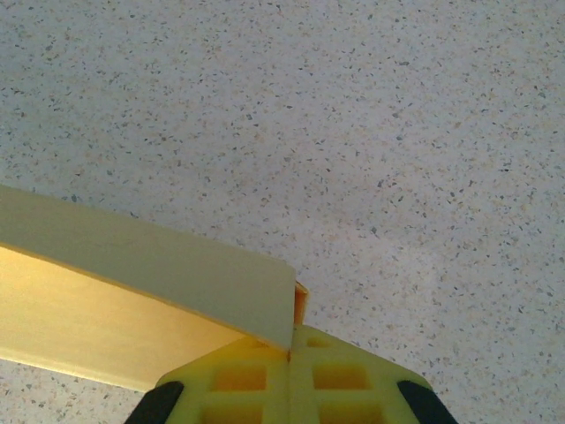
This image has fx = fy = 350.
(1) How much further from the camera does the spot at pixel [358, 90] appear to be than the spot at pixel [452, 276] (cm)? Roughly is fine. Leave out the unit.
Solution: 3
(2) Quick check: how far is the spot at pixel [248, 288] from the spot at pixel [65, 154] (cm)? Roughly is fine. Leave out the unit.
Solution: 19
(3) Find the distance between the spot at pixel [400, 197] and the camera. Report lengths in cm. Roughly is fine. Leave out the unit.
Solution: 22
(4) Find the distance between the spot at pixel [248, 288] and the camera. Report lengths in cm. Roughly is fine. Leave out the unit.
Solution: 10
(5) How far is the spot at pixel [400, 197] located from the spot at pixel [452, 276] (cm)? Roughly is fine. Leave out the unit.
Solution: 6
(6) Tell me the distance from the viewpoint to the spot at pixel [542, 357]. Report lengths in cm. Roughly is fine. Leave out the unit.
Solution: 20
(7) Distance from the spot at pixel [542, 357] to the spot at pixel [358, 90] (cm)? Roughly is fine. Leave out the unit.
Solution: 20
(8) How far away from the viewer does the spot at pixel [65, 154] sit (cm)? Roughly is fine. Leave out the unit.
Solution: 22
